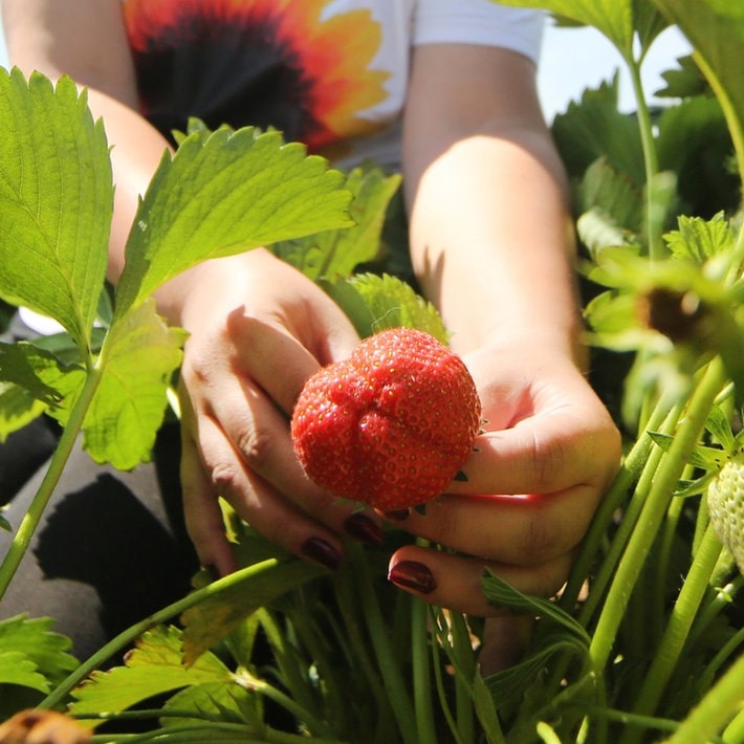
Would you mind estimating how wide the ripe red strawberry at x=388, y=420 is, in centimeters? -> About 4.5 centimetres.
